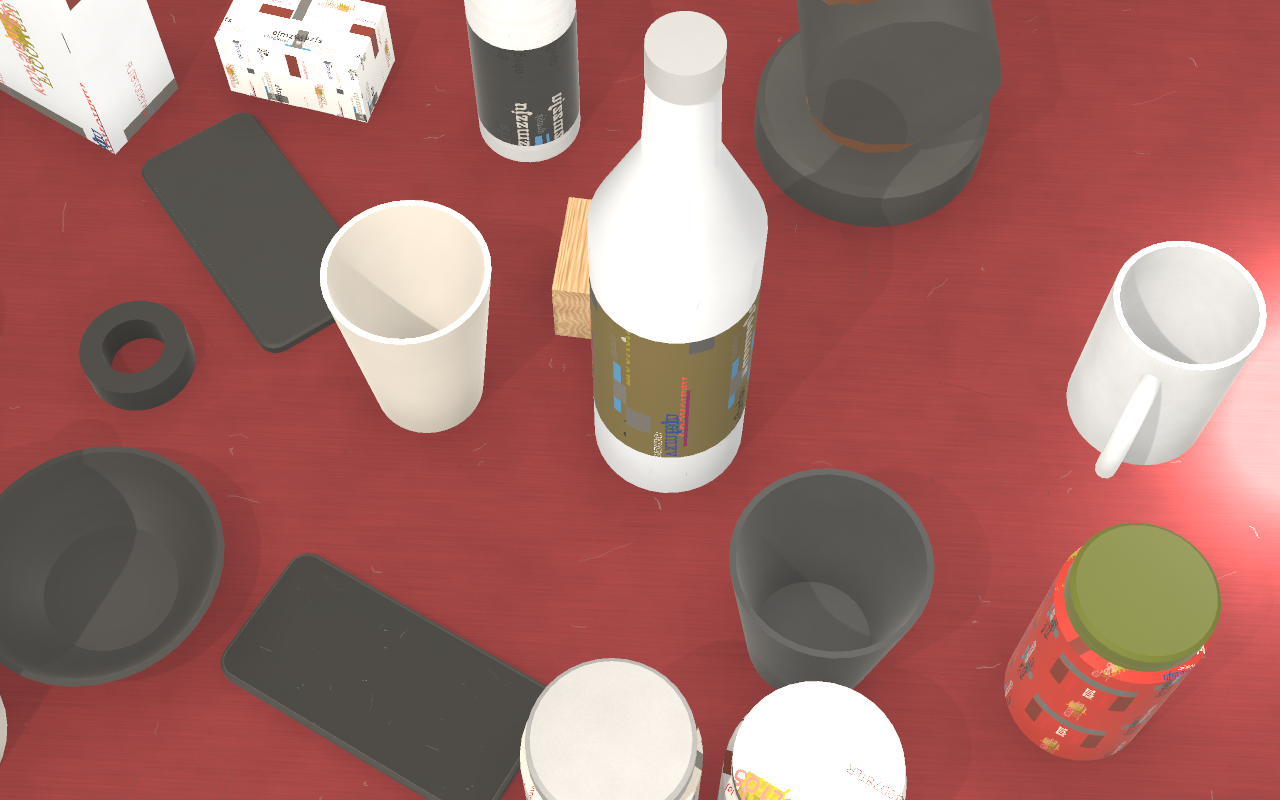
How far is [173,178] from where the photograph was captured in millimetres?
952

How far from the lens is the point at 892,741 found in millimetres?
703

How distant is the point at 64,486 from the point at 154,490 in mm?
43

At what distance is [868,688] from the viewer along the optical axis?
0.824 m

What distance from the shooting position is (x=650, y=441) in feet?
2.704

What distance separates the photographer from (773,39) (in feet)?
3.318

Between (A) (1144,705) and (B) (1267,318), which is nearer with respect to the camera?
(A) (1144,705)

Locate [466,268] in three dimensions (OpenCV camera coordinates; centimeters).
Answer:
(-8.5, -6.4, 84.2)

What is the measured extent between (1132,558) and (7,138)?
0.654m

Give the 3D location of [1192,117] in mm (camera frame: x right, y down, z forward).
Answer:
(315, -161, 986)

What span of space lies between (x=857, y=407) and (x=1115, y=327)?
14.4 cm

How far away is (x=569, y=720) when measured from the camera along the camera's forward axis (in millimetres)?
667

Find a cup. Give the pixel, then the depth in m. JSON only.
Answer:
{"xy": [413, 295], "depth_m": 0.876}

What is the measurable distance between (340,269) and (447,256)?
55 millimetres

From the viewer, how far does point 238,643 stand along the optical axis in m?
0.824

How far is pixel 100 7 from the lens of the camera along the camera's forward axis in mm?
894

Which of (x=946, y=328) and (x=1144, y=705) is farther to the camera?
(x=946, y=328)

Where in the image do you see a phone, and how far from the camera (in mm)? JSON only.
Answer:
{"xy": [249, 226], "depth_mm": 937}
